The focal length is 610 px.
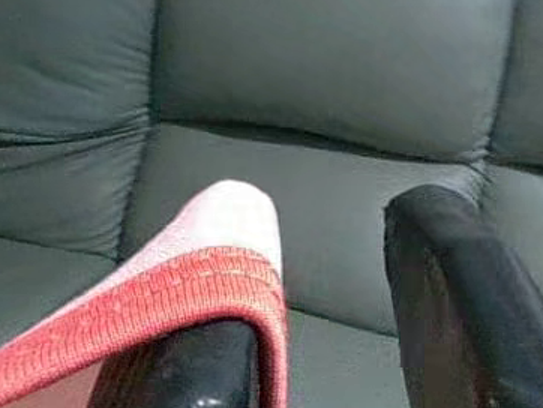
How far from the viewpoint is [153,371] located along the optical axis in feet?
0.21

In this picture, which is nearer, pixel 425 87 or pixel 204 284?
pixel 204 284

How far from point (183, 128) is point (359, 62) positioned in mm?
281

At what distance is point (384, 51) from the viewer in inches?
31.15

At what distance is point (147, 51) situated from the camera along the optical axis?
90.0cm

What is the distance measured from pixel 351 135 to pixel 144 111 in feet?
1.06

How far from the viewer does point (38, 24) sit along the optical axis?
2.827ft

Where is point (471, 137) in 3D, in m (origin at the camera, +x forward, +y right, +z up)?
(0.806, 0.270, 0.090)

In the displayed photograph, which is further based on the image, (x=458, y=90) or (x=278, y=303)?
(x=458, y=90)

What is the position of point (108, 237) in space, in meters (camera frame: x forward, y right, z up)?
(0.921, -0.245, -0.050)

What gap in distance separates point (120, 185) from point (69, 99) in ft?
0.48

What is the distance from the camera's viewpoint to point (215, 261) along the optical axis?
7.7 cm

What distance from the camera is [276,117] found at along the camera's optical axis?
2.802 ft

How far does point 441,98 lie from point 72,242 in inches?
22.52

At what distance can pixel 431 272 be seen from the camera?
0.08m

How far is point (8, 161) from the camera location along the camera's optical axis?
907 millimetres

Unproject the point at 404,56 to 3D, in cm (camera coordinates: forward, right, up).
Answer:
(78.9, 17.7, 19.6)

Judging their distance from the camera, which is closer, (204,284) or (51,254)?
(204,284)

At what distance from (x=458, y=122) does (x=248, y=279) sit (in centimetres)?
77.9

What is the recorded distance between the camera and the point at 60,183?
35.73 inches

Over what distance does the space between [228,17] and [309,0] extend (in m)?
0.12
